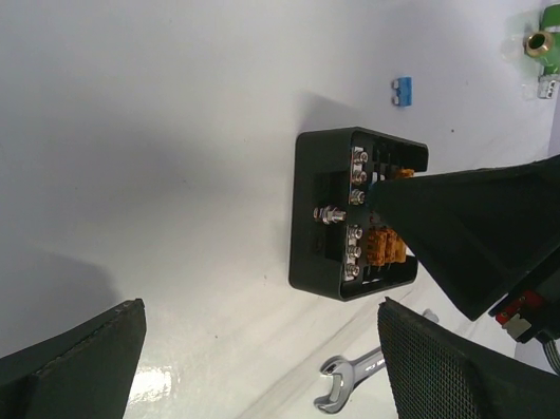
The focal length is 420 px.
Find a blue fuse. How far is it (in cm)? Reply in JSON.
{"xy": [400, 84], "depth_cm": 27.5}
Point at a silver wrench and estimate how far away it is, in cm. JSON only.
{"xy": [349, 374], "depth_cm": 27.4}
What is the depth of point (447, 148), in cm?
34.8
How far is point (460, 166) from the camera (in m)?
0.374
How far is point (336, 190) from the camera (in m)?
0.206
